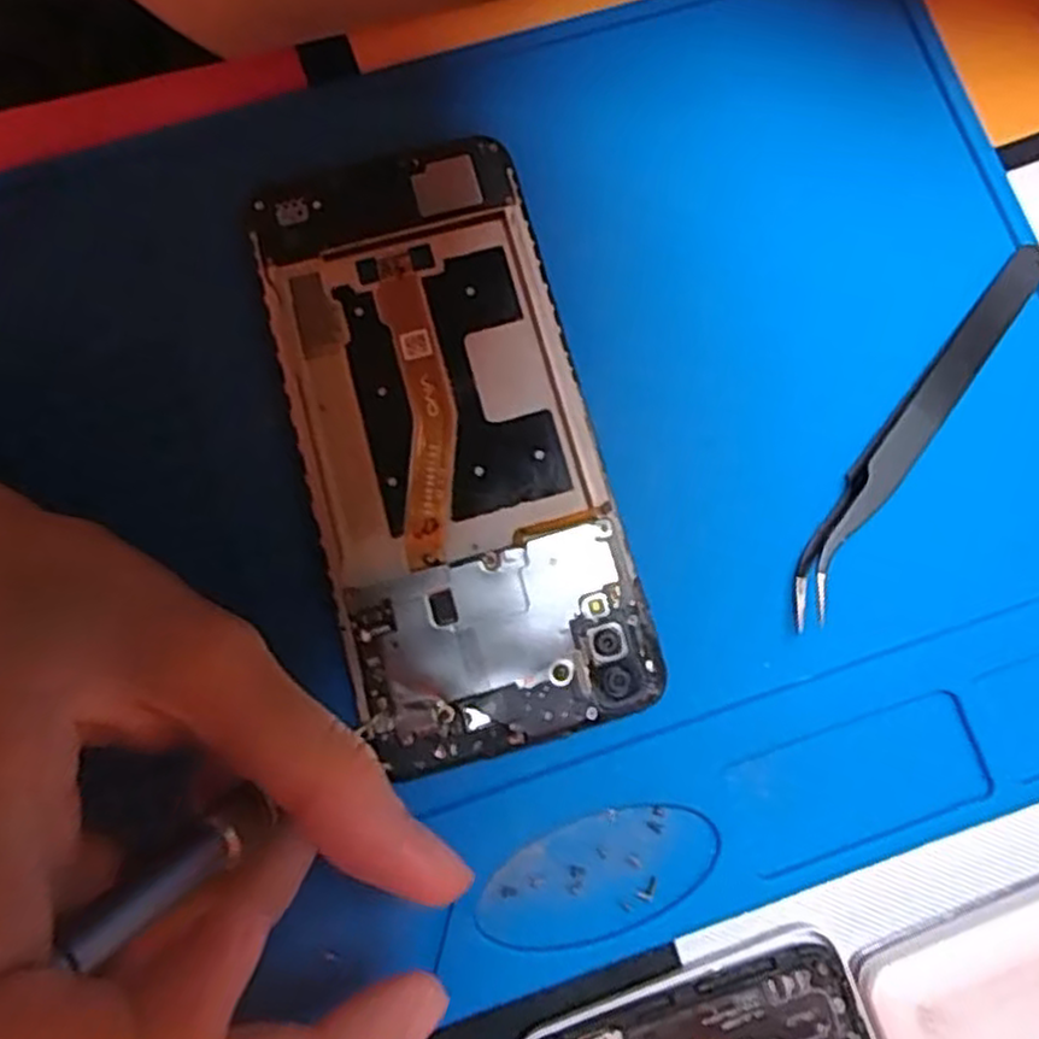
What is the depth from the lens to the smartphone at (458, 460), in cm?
21.4
